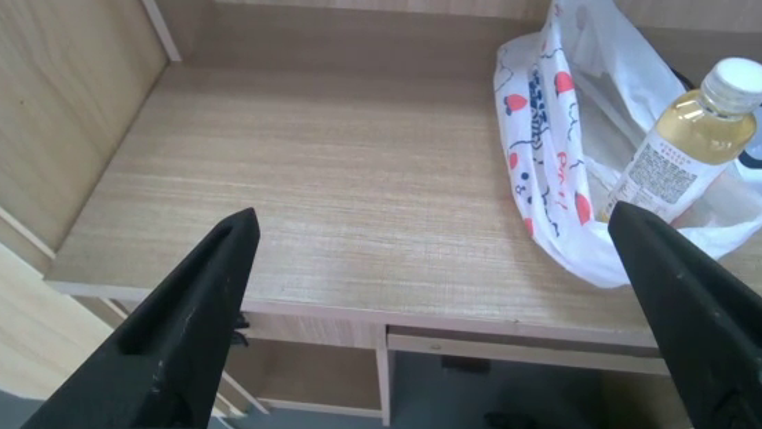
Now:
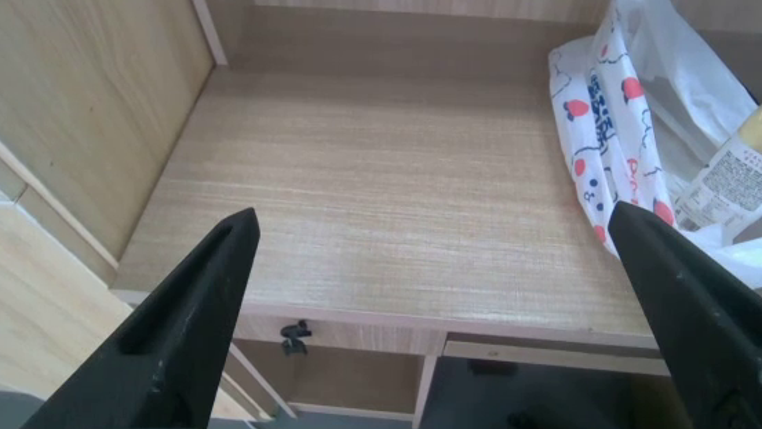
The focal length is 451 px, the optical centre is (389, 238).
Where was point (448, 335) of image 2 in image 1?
[387, 328]
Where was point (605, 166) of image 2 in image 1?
[539, 159]
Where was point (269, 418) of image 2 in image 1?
[241, 414]
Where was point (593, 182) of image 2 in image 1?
[524, 176]
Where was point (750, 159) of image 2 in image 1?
[666, 151]
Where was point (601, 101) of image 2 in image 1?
[539, 95]
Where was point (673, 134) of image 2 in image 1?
[616, 129]
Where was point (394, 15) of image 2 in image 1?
[352, 13]
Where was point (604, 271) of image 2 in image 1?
[535, 263]
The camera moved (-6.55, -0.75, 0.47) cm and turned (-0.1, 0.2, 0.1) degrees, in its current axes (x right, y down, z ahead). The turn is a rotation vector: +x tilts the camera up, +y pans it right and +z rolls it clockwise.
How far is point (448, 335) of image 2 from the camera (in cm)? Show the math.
Match in image 1: (387, 328)
Lens distortion: small
Corrected for the turn = (387, 328) rotated by (0.1, -0.2, -0.1) degrees = (386, 327)
Parallax in x = 386 - 448 = -62 px
Pixels from centre = 386 - 389 = -3 px
Depth = (focal length * move right - pixels from centre * move ahead) / parallax = (451 * (-6.55) - (-3) * 0.47) / (-62) = (-2954.05 - (-1.41)) / (-62) = -2952.64 / (-62) = 47.6 cm
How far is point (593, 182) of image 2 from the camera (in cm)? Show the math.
Match in image 1: (524, 176)
Lens distortion: small
Corrected for the turn = (524, 176) rotated by (0.1, -0.2, -0.1) degrees = (522, 175)
Parallax in x = 522 - 593 = -71 px
Pixels from centre = 522 - 389 = 133 px
Depth = (focal length * move right - pixels from centre * move ahead) / parallax = (451 * (-6.55) - 133 * 0.47) / (-71) = (-2954.05 - 62.51) / (-71) = -3016.56 / (-71) = 42.5 cm
